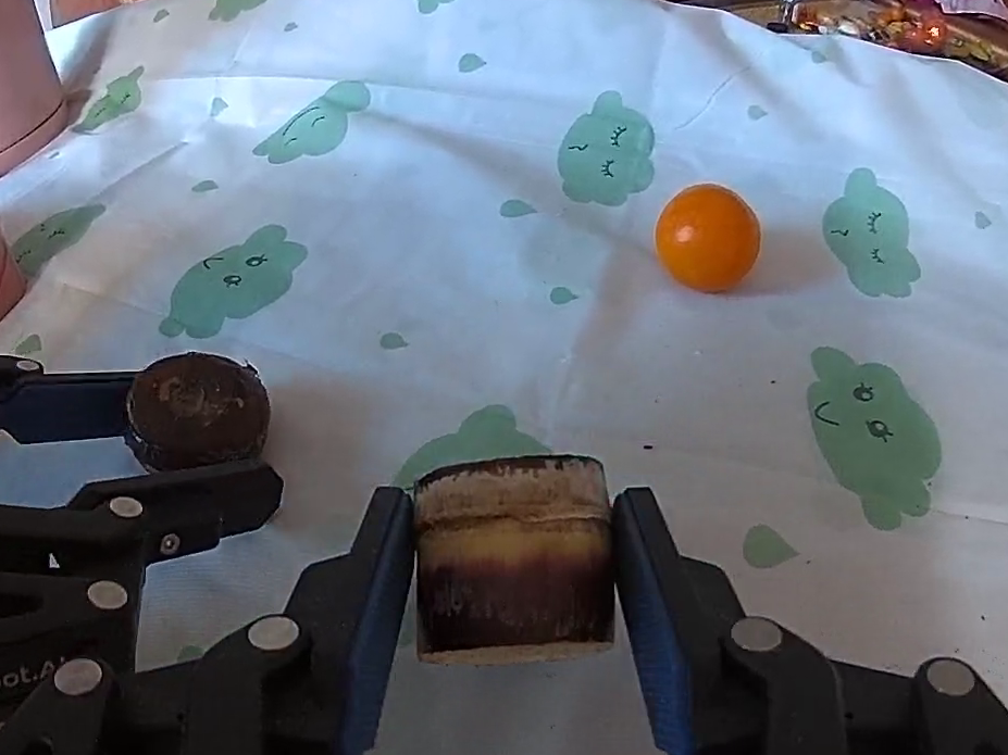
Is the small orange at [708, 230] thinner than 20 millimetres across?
no
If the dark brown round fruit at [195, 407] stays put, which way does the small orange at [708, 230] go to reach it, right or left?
left
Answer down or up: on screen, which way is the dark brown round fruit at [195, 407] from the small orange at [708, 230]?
down
